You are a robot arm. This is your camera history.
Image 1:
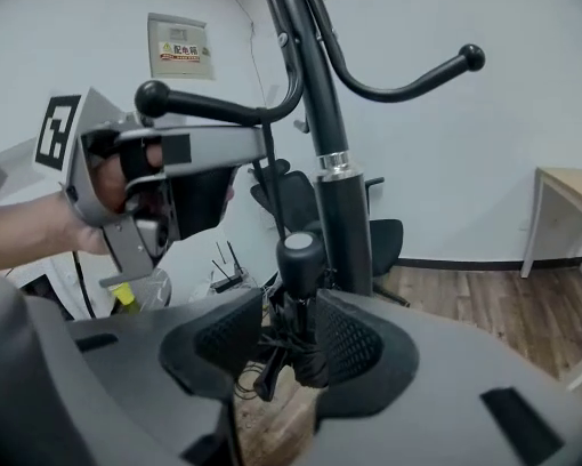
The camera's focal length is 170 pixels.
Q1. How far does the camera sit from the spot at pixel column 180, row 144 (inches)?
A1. 3.3

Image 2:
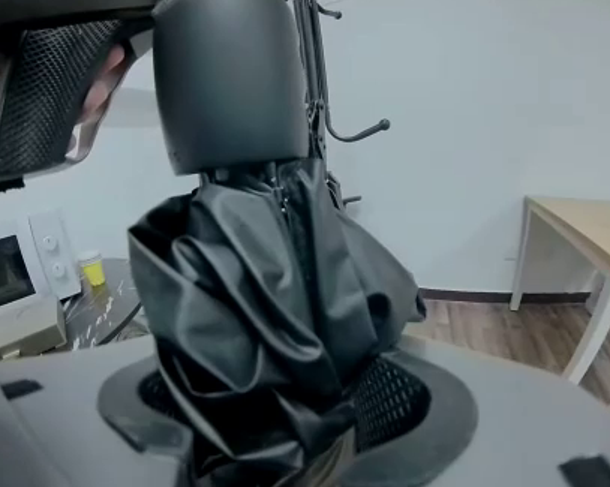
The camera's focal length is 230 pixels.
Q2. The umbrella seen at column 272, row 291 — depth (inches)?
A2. 2.7

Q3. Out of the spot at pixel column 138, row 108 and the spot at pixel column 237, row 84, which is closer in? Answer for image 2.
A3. spot at pixel column 237, row 84

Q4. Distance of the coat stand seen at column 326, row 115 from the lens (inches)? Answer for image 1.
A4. 4.8

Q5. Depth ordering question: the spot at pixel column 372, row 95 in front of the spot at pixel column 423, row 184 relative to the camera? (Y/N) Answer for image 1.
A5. Y

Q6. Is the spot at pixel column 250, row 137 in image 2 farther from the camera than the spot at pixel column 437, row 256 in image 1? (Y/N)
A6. N

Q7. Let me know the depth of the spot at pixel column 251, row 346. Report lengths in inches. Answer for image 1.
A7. 3.8

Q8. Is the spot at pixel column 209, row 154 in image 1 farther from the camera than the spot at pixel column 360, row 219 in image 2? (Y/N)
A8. N

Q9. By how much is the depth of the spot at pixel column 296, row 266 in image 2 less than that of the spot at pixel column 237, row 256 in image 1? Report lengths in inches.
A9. 46.6

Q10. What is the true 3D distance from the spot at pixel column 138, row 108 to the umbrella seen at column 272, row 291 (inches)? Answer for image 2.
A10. 55.5

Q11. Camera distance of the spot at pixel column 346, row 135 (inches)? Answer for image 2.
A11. 53.5

